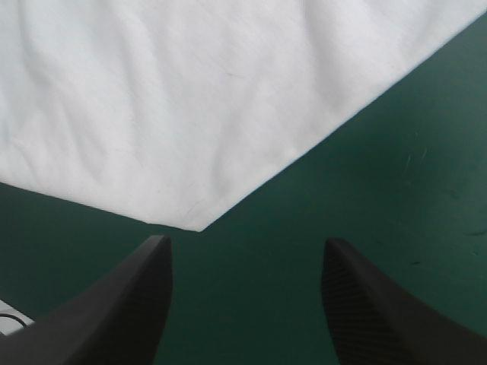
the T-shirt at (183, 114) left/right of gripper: left
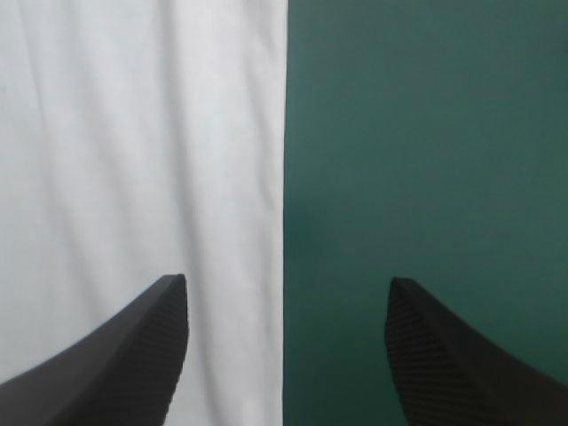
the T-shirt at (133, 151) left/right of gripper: left
